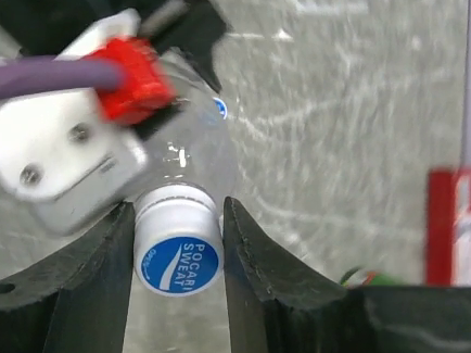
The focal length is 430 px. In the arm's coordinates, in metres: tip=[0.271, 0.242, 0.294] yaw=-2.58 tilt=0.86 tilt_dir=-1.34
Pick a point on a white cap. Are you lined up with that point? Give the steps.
White cap: pixel (178, 242)
Going straight down, the gripper lands at: (177, 209)
Offset right in the image ≈ -0.006 m
Offset up in the image ≈ -0.007 m
Image right, in the arm's axes = (cos(yaw), sin(yaw)) = (cos(-2.58), sin(-2.58)) = (-0.846, -0.533)
Image up, in the arm's axes = (-sin(yaw), cos(yaw)) = (0.533, -0.846)
Move = offset right × image right + offset up × image up = -0.006 × (-0.846, -0.533) + (-0.007) × (0.533, -0.846) = (0.001, 0.009) m
New position = tip + move = (0.271, 0.242) + (0.001, 0.009) = (0.272, 0.251) m
Length of the move = √(0.001² + 0.009²) = 0.009 m
Lined up (within 0.02 m)? 0.009 < 0.02, so yes
